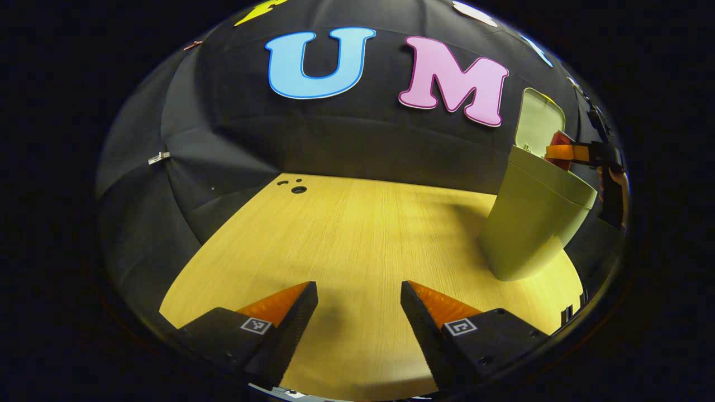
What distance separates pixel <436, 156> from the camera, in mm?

540 millimeters

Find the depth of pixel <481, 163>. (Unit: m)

0.499 meters

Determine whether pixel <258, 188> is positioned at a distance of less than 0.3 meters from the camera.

no

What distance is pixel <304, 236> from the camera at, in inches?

15.6 inches

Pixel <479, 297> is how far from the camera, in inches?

10.0 inches

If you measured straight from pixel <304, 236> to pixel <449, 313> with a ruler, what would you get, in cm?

36.2 centimeters

